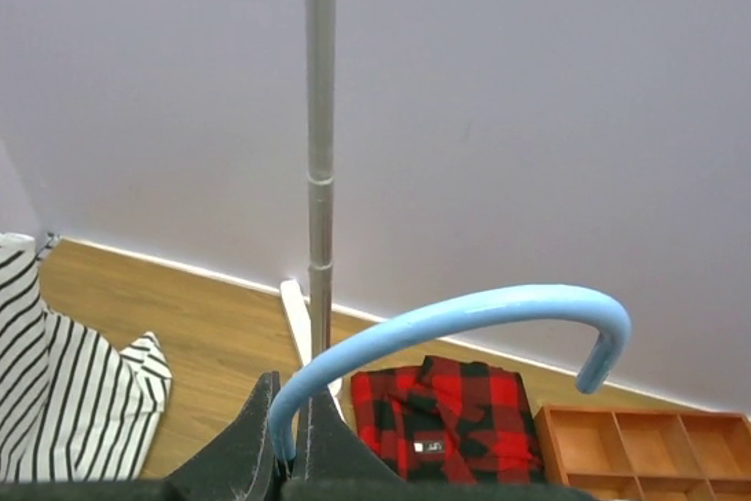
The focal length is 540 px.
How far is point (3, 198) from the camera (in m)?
0.838
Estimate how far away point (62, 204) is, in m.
0.872
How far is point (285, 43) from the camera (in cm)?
57.1
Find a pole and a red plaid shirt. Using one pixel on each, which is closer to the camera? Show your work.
Pole: at (323, 180), depth ≈ 45.1 cm
Red plaid shirt: at (443, 420), depth ≈ 68.0 cm
Compare the depths: 45.1 < 68.0
Closer: pole
